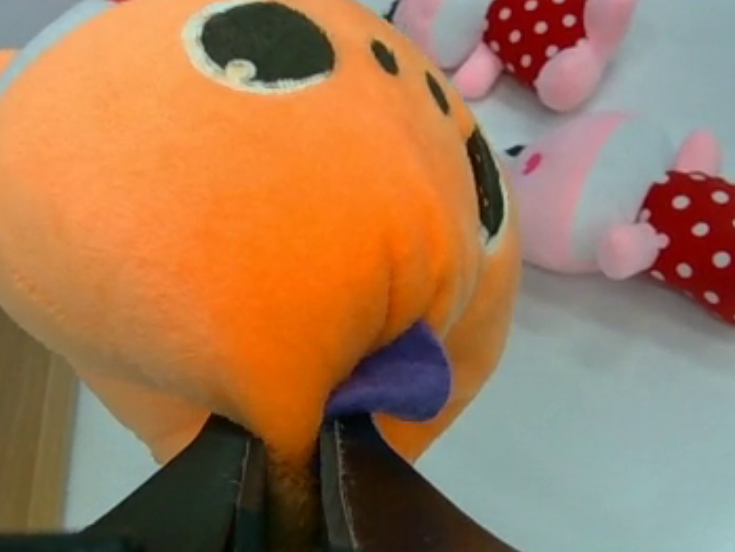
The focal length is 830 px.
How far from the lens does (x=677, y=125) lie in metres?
0.586

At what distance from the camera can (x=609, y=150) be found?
18.41 inches

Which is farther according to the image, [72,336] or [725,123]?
[725,123]

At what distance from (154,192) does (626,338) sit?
1.391 feet

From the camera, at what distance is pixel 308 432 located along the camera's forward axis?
10.9 centimetres

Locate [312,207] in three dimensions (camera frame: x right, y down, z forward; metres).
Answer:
(-0.007, -0.009, 0.108)

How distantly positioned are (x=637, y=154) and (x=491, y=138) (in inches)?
6.26

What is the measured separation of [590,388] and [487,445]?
0.219 ft

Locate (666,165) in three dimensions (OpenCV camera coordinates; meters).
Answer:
(0.168, -0.063, 0.484)

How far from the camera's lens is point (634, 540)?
41.7 cm

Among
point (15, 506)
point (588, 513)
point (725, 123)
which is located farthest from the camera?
point (725, 123)

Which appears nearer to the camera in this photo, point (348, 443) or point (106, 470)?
point (348, 443)

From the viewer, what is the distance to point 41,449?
0.504 metres

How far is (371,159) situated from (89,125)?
3.9 centimetres

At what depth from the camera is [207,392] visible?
4.22 inches

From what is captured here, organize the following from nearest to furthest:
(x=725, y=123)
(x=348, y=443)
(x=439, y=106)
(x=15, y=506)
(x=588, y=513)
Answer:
(x=348, y=443) → (x=439, y=106) → (x=588, y=513) → (x=15, y=506) → (x=725, y=123)

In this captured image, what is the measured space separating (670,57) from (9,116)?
60.0 cm

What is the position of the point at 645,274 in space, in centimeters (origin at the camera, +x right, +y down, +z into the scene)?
(16.7, 0.0, 51.5)

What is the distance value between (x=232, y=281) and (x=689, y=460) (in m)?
0.391

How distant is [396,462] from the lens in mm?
100

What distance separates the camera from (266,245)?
0.105 metres

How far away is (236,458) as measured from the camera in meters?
0.100

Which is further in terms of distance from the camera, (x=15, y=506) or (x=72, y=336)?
(x=15, y=506)
